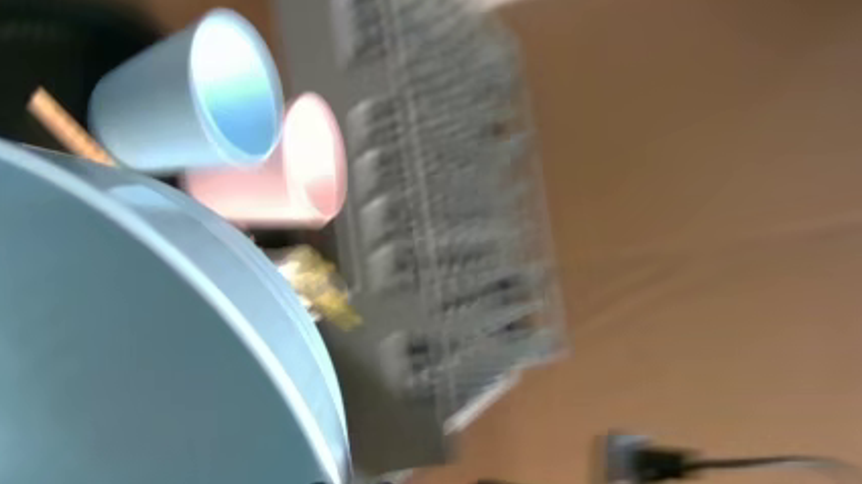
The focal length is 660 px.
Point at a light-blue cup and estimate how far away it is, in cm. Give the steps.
Location: (188, 106)
Edge pixels: (154, 47), (225, 166)
Size in pixels = √((225 − 154)² + (166 − 47)²) = 139 px
True size ≈ 6.7 cm
Distance = focal length × true size ÷ size in pixels = 660 × 6.7 ÷ 139 = 31.8 cm
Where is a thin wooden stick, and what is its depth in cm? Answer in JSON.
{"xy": [47, 110], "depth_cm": 33.0}
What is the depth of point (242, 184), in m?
0.387
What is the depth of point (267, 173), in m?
0.375
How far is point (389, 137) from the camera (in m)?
0.527
